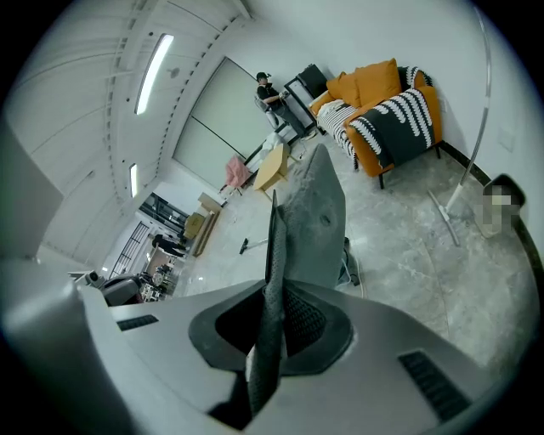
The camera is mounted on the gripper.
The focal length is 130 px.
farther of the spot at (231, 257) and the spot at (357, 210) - The spot at (231, 257).
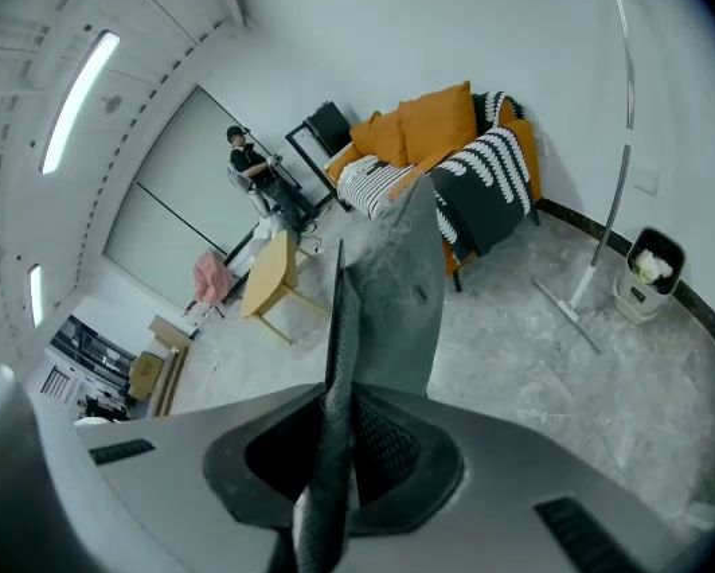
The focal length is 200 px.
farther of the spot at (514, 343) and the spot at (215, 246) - The spot at (215, 246).
